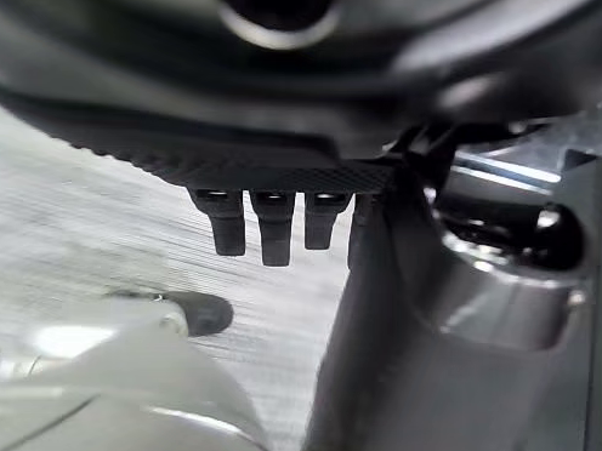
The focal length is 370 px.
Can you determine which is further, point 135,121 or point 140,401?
point 140,401

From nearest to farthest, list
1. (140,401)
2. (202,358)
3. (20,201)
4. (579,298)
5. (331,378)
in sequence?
(579,298) → (331,378) → (140,401) → (202,358) → (20,201)

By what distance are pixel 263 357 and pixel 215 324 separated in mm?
102

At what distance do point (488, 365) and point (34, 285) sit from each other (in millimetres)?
609

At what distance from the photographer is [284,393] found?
61.3cm

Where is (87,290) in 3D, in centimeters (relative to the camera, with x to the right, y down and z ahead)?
(-30.8, 9.5, 53.9)

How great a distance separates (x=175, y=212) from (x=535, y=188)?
1.910ft

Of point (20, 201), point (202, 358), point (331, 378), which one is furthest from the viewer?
point (20, 201)

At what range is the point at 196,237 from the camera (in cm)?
60.3

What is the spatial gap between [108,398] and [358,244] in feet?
0.355

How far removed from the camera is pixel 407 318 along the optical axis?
2.89 inches

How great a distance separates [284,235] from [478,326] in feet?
0.342

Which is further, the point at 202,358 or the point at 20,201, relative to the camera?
the point at 20,201

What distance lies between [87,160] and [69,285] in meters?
0.185

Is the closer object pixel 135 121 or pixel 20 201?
pixel 135 121

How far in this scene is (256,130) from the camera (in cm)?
6.7

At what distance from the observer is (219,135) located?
0.069m

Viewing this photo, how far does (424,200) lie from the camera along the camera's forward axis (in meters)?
0.073

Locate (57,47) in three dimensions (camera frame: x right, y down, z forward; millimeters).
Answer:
(-35, -25, 57)

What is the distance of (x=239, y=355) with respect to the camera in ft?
1.955

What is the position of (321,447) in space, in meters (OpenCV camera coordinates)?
(0.006, 0.062, 0.098)

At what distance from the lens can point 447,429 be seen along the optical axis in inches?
3.09

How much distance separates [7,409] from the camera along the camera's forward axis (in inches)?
5.74
